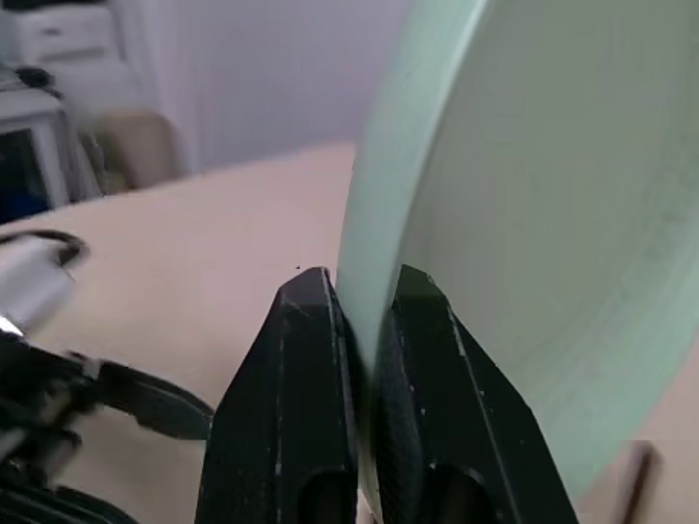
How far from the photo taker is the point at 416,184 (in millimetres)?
68

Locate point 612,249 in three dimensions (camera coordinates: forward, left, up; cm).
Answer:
(18.0, -7.5, 0.4)

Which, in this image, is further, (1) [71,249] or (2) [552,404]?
(1) [71,249]

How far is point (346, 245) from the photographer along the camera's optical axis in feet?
0.249

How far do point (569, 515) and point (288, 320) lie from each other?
0.035 m

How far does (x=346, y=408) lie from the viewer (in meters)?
0.065

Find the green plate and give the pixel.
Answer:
(604, 184)

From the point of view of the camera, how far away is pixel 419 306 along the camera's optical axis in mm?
74

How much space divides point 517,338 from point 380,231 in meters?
0.105

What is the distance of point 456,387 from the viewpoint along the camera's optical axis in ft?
0.220

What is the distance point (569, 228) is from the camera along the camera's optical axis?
0.522 feet

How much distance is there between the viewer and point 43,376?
0.808 feet

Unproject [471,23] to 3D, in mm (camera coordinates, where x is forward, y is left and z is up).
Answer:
(63, -13, 25)

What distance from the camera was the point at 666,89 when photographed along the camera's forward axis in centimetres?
16.3

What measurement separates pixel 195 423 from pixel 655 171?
205 mm

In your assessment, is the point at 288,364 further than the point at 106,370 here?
No

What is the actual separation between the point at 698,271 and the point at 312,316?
6.31 inches
